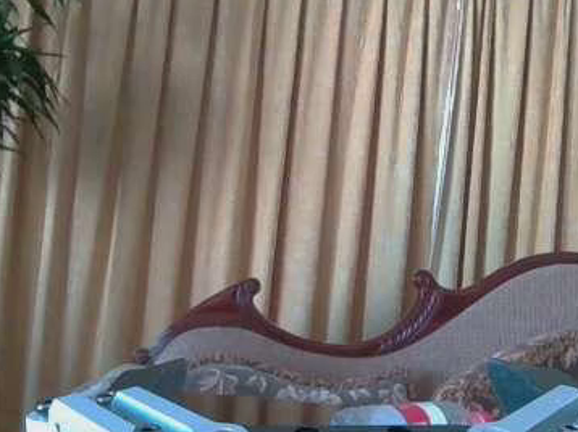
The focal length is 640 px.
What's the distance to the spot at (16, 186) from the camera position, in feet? 8.4 feet.
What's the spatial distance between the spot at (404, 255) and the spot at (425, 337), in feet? 1.9 feet.
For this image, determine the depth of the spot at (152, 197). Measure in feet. 8.5 feet.
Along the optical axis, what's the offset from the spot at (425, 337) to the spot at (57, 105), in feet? 1.8 feet.
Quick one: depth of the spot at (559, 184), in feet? 8.6 feet.
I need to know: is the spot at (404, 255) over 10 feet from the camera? No.
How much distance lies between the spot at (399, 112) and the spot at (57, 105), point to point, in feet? 4.5 feet.
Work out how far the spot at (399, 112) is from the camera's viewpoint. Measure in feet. 8.5 feet.
